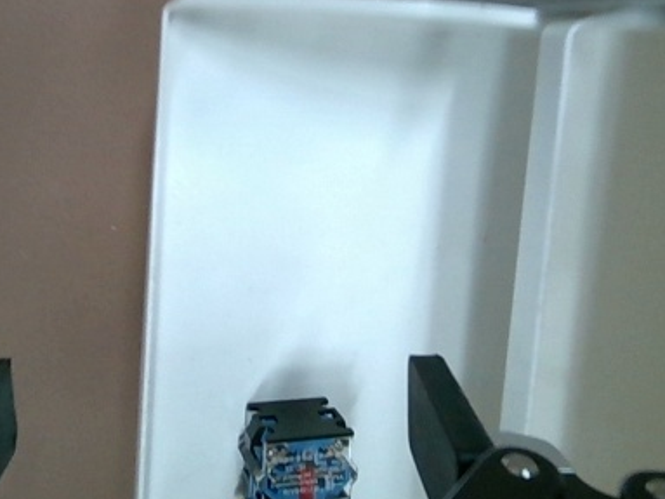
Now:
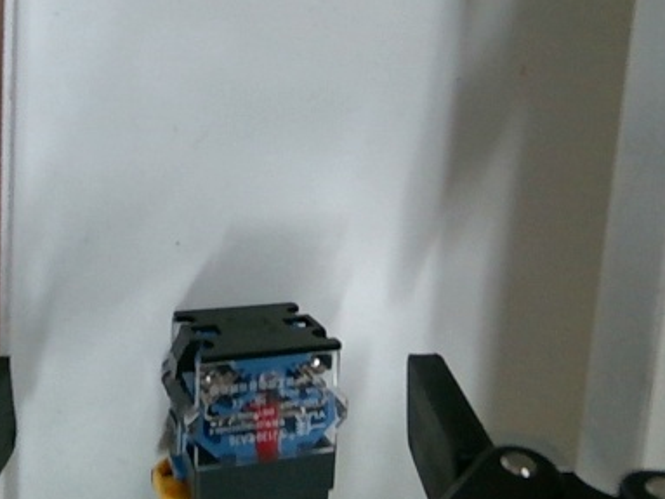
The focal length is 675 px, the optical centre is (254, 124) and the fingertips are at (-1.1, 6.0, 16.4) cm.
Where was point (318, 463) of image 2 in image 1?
out of view
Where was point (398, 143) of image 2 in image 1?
[394, 295]
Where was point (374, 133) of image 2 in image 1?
[378, 289]
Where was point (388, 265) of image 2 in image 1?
[386, 376]
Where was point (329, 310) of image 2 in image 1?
[347, 407]
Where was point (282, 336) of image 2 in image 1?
[316, 425]
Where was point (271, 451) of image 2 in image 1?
out of view
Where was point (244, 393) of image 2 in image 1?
[292, 462]
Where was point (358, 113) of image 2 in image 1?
[367, 277]
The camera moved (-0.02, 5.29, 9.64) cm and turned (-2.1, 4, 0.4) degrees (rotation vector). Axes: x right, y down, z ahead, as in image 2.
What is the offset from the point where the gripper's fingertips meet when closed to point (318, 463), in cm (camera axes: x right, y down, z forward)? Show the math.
Match in image 1: out of view, so can't triangulate
Depth by eye: about 15.0 cm
Right of the camera = (x - centre x) * depth / focal length = (318 - 254) * 15.0 / 675 = 1.4 cm
Down from the camera = (y - centre y) * depth / focal length = (463 - 124) * 15.0 / 675 = 7.5 cm
Offset = (right, down, depth) - fingertips = (1.4, 7.5, 15.0) - (-1.1, 6.0, 16.4) = (2.5, 1.5, -1.4) cm
Between the fingers? maybe
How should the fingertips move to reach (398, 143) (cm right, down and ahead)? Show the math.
Match in image 1: (394, 295)
Lens distortion: small
Without the rotation = (394, 295) rotated by (2.1, -4, -0.4) degrees = (346, 266)
Disparity in y = 266 - 143 = 123 px
Pixels from centre = 266 - 124 = 142 px
Depth = (focal length * move down - pixels from centre * move ahead) / disparity = (675 * 5.29 - 142 * 9.64) / 123 = (3570.75 - 1368.88) / 123 = 2201.87 / 123 = 17.9 cm
Right of the camera = (x - centre x) * depth / focal length = (398 - 254) * 17.9 / 675 = 3.8 cm
Down from the camera = (y - centre y) * depth / focal length = (143 - 124) * 17.9 / 675 = 0.5 cm
Offset = (right, down, depth) - fingertips = (3.8, 0.5, 17.9) - (-1.1, 6.0, 16.4) = (4.9, -5.5, 1.5) cm
Between the fingers? no
